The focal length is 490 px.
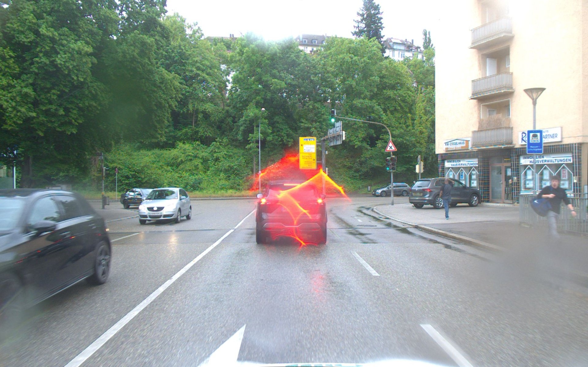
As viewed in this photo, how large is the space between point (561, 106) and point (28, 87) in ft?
80.4

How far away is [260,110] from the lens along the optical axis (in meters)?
59.8

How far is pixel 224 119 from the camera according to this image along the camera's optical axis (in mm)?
71866

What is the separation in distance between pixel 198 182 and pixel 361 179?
21312mm

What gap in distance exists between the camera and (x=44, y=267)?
5635 millimetres

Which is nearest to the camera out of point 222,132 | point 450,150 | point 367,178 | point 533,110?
point 533,110

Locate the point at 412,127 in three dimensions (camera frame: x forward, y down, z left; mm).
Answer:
(68226, -7030, -15713)

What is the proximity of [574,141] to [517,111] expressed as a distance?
3.92 meters

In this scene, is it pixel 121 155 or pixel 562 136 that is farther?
pixel 121 155

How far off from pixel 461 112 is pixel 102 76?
2151 cm

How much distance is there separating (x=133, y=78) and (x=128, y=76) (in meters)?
0.40

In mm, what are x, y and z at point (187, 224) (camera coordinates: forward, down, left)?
(19860, 1671, 4486)

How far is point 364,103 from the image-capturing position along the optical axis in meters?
63.6

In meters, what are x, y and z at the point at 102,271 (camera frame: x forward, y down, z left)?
(7.72, 1.36, 3.07)

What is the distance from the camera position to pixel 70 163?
86.0 ft

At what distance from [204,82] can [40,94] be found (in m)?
48.1

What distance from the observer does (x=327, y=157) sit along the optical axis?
65722 mm

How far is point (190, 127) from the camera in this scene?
68.1 metres

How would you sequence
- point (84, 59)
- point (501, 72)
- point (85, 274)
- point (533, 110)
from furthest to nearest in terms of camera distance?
point (501, 72) > point (533, 110) > point (84, 59) > point (85, 274)

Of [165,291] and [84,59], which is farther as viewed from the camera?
[84,59]

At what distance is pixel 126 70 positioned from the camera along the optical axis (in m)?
23.2

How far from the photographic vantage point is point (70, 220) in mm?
6353

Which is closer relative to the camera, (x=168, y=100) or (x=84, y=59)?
(x=84, y=59)
